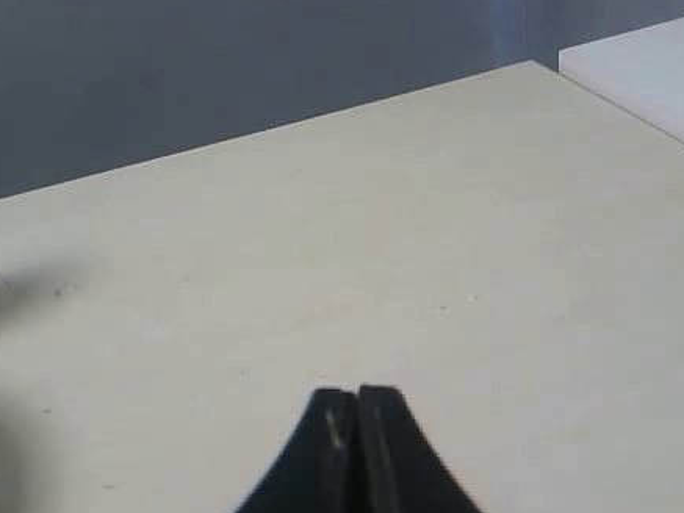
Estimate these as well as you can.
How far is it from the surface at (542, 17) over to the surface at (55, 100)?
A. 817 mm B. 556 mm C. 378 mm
B
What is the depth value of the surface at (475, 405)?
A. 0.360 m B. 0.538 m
A
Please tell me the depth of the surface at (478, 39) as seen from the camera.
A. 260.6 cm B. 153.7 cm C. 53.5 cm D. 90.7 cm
D
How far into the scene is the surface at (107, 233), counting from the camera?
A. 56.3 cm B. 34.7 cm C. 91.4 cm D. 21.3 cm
A
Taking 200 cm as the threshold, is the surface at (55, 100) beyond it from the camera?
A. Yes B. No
B
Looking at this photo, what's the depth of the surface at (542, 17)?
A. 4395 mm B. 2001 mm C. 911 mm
C
